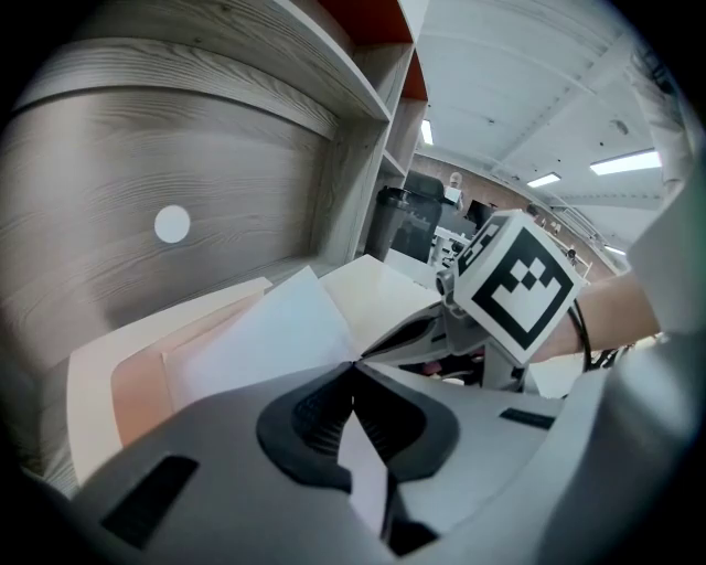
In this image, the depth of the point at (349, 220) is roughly 36cm.
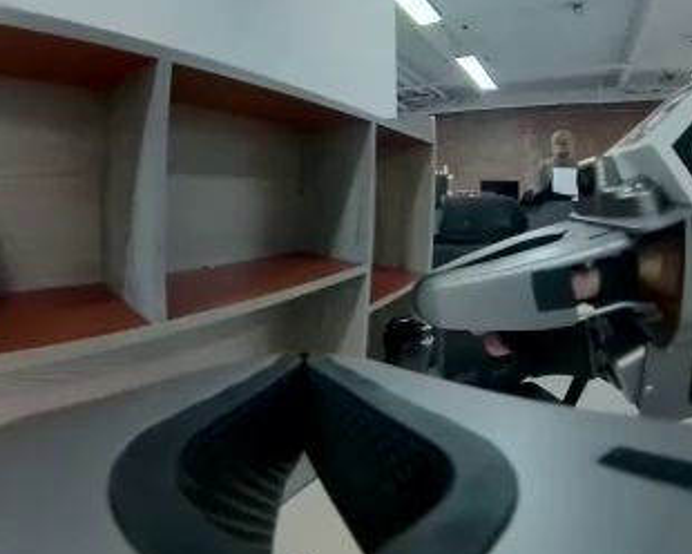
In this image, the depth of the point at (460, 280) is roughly 17cm.
